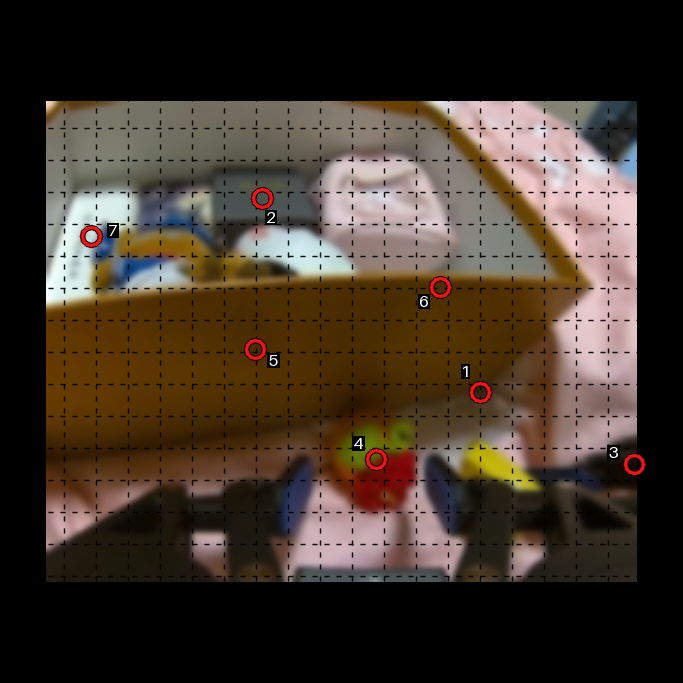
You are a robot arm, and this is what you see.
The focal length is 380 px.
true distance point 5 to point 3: 7.3in
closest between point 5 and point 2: point 5
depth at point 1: 10.3in
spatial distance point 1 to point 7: 11.7in
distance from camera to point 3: 5.5in
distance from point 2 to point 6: 7.2in
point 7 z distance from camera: 8.2in
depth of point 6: 5.1in
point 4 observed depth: 7.0in
